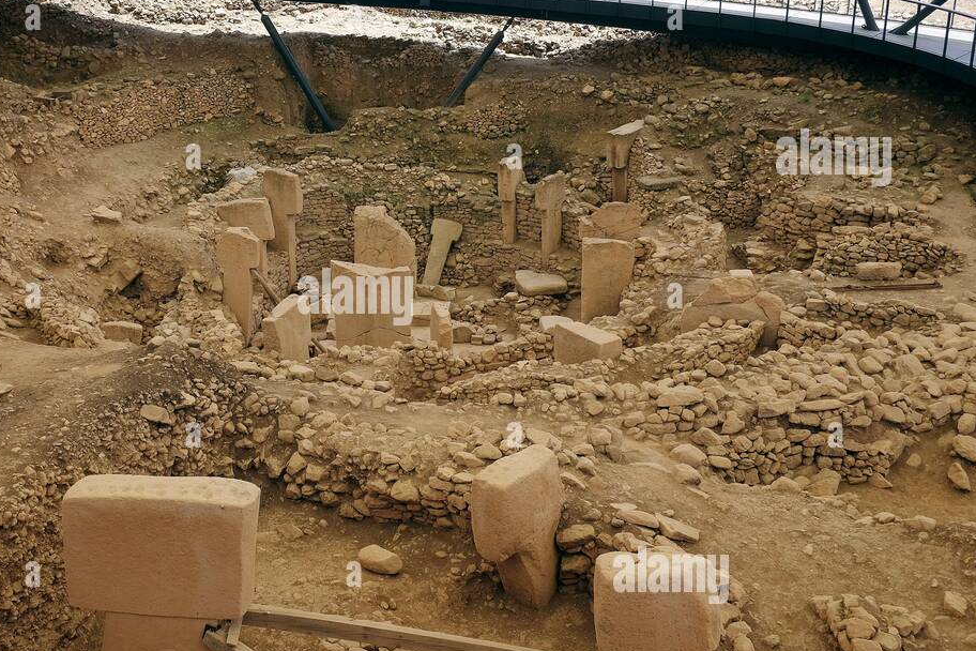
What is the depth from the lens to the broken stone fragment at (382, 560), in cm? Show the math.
Opposite edges: (357, 553), (402, 568)
Physical size across the view ≈ 30.3 cm
Size in pixels = √((402 - 357)² + (568 - 553)²) = 47 px
Focal length ≈ 1070 px
Depth = focal length · physical size / size in pixels = 1070 · 30.3 / 47 = 689.8 cm
